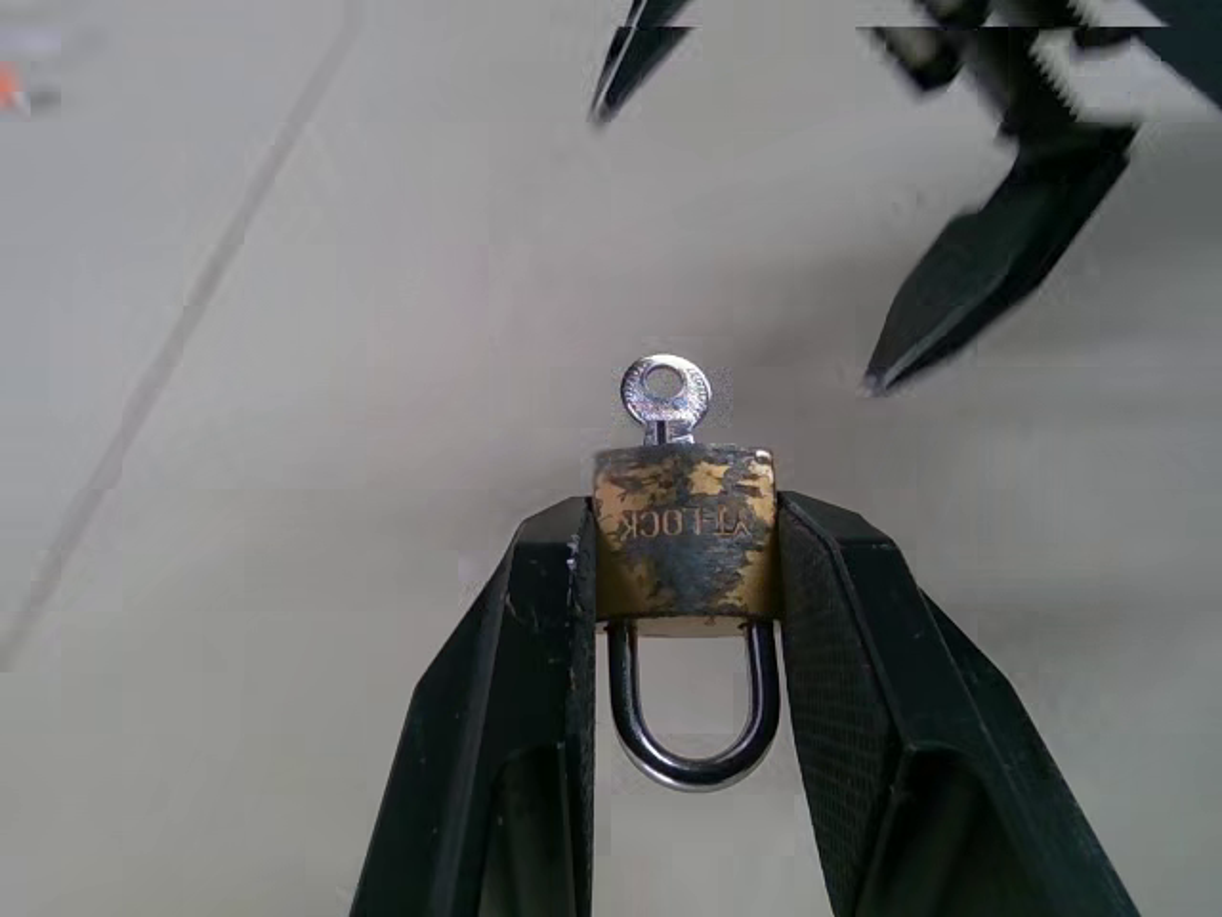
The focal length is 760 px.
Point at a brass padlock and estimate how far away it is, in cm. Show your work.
Location: (684, 511)
Edges: (683, 359), (690, 787)
Size in pixels = sqrt((690 - 683)^2 + (787 - 359)^2) = 428 px
Physical size: about 5.5 cm
Depth = focal length * physical size / size in pixels = 760 * 5.5 / 428 = 9.8 cm
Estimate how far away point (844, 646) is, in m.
0.068
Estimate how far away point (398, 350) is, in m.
0.199
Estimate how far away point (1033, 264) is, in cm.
14.4
